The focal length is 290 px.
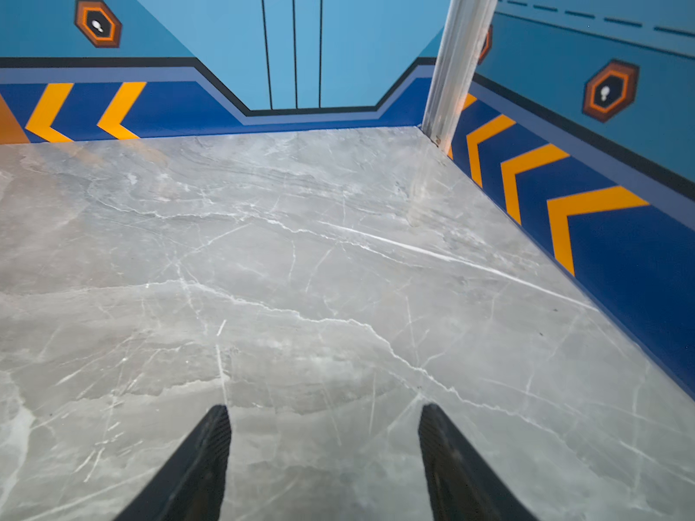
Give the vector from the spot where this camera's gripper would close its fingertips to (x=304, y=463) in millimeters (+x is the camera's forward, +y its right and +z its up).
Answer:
(53, -16, -47)

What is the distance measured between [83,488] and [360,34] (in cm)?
48.9

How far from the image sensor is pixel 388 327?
0.21 metres

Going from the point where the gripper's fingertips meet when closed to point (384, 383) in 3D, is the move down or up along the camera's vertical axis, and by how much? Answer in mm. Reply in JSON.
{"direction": "down", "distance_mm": 21}

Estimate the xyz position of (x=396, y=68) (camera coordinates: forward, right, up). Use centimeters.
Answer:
(43.4, 7.2, 26.9)

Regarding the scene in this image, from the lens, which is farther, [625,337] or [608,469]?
[625,337]

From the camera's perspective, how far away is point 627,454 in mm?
168

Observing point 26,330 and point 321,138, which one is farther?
point 321,138

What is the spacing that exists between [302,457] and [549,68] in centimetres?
40.6

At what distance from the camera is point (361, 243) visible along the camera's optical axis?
0.862 ft

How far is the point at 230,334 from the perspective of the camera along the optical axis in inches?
7.51

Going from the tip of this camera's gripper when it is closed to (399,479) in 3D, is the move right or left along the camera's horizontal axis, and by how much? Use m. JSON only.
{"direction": "right", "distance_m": 0.032}

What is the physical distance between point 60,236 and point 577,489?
38.9 cm

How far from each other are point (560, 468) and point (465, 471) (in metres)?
0.13

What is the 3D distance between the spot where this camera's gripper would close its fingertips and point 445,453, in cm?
3.5

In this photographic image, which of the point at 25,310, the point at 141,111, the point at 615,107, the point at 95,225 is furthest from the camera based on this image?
the point at 141,111

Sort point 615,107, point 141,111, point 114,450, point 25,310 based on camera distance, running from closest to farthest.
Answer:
point 114,450 → point 25,310 → point 615,107 → point 141,111

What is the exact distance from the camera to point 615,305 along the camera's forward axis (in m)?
0.29

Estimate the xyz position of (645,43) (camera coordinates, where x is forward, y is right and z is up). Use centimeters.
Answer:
(24.3, 23.8, 16.3)

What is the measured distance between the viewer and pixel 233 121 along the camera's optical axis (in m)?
0.42

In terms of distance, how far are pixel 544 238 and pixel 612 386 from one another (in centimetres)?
19.6

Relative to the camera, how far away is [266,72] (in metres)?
0.39

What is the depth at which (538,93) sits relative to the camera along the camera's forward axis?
333 millimetres

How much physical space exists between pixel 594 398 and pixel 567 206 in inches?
8.08

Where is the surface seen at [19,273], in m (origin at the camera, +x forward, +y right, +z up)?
(0.206, -0.247, -0.009)

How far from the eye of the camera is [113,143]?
1.142 feet

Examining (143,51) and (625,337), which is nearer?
(625,337)
